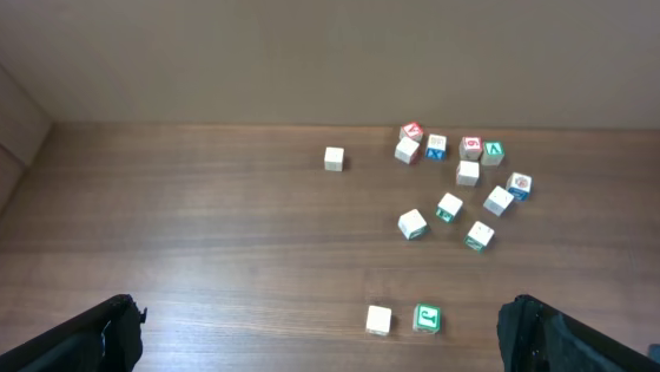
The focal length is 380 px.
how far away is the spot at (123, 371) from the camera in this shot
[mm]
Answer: 88 mm
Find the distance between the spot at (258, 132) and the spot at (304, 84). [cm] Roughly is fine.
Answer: 14 cm
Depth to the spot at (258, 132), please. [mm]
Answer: 737 mm
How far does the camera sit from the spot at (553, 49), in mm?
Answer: 566 mm
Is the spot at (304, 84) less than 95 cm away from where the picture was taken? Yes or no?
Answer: yes
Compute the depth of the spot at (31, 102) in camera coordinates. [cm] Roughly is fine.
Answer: 72 cm
